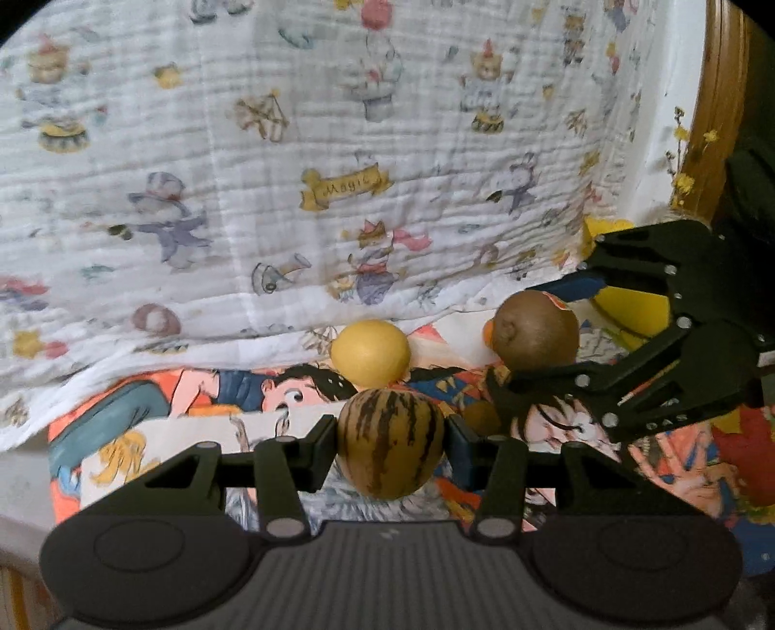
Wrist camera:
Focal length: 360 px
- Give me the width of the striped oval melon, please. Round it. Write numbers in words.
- four centimetres
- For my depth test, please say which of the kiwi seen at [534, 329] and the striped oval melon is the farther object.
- the kiwi
